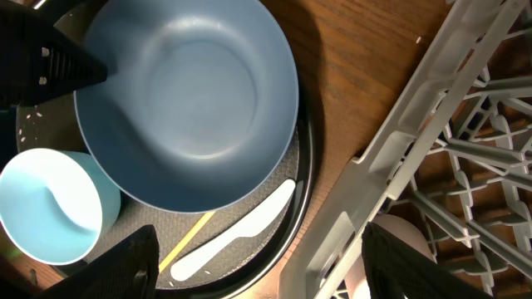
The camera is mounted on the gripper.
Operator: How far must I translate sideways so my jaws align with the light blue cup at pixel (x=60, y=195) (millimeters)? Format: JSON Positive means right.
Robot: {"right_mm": -239}
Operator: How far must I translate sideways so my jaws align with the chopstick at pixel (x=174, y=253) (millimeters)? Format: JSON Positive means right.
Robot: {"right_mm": -99}
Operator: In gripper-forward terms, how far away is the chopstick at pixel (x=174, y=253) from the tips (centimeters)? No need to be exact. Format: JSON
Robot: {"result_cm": 15}
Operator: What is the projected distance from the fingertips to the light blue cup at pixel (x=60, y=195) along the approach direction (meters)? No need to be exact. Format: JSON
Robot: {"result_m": 0.19}
